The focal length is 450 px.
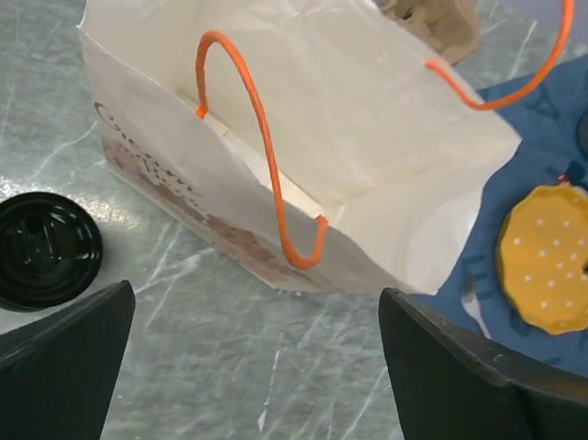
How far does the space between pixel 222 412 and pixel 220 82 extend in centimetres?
32.5

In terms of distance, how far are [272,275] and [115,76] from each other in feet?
0.78

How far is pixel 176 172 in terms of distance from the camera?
254mm

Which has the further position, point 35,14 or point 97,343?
point 35,14

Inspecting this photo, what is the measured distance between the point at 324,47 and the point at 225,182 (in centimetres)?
12.1

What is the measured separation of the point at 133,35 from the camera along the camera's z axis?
23.6cm

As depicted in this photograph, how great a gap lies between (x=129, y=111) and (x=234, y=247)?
0.555 ft

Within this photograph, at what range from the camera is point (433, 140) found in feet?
0.91

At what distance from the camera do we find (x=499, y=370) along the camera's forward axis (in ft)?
0.26

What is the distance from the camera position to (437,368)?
0.10 m

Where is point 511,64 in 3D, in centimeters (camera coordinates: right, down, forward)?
(29.7, -21.3, 63.0)

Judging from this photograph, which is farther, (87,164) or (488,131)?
(87,164)

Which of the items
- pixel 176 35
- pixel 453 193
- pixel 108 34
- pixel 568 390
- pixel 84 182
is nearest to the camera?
pixel 568 390

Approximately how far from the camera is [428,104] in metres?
0.26

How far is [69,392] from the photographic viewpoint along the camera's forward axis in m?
0.10

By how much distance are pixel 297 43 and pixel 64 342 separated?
0.26 metres

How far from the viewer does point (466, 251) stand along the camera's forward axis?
0.56 metres

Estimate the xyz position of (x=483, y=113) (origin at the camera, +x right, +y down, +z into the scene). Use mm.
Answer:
(102, -58, 247)

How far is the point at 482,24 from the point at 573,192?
25.8cm

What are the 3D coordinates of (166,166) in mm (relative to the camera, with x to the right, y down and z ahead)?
(-75, -31, 259)

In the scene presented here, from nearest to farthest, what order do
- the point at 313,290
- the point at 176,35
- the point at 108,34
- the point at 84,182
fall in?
the point at 108,34, the point at 176,35, the point at 313,290, the point at 84,182

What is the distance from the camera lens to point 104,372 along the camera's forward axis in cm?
12.1

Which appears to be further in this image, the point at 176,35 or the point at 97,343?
the point at 176,35
